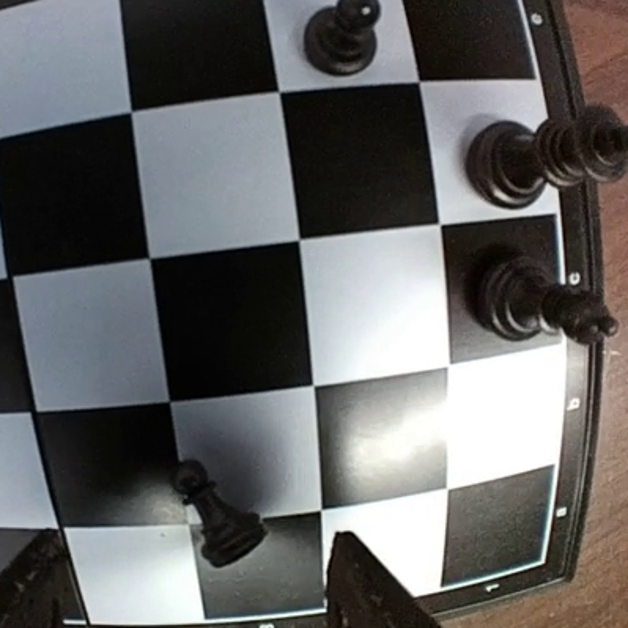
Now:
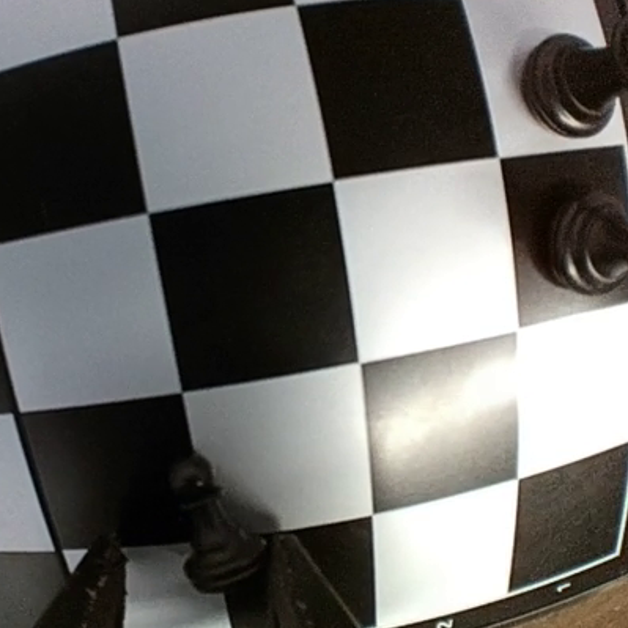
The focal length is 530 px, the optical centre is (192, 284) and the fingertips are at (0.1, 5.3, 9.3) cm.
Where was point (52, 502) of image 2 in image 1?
[59, 488]
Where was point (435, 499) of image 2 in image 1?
[375, 501]
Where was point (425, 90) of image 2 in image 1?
[382, 167]
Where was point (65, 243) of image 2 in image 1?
[81, 277]
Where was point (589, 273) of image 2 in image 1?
[509, 323]
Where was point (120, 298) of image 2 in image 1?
[124, 324]
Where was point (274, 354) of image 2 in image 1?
[246, 376]
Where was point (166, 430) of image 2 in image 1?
[156, 432]
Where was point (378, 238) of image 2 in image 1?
[334, 287]
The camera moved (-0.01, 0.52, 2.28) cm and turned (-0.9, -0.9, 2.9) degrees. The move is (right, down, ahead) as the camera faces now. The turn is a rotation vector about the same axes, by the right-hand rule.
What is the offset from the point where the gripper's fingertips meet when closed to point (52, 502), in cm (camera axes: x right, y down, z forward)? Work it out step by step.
Match in image 1: (59, 488)
Lens distortion: large, but it mostly cancels out here
Without the rotation = (59, 488) rotated by (0.9, 0.9, -2.9) degrees = (79, 484)
Shift in x = 79 − 52 = 27 px
Pixels from centre = 79 − 192 = -113 px
Depth = (focal length × move right − pixels from centre × move ahead) / shift = (530 × (-0.01) − (-113) × 2.28) / 27 = (-5.3 − (-257.64)) / 27 = 252.34 / 27 = 9.3 cm
Right of the camera ≈ -2.7 cm
Down from the camera ≈ 4.2 cm
From the fingertips = (right, down, depth) − fingertips = (-2.7, 4.2, 9.3) − (0.1, 5.3, 9.3) = (-2.8, -1.1, 0.0) cm
If I closed now, would that point be between the fingertips? maybe
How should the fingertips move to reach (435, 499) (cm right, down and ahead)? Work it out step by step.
Match in image 1: (375, 501)
Lens distortion: too large to triangulate
Depth by eye ≈ 9.0 cm
Right of the camera ≈ 4.8 cm
Down from the camera ≈ 4.2 cm
From the fingertips = (right, down, depth) − fingertips = (4.8, 4.2, 9.0) − (0.1, 5.3, 9.3) = (4.7, -1.1, -0.3) cm
If I closed now, would that point be between the fingertips? maybe
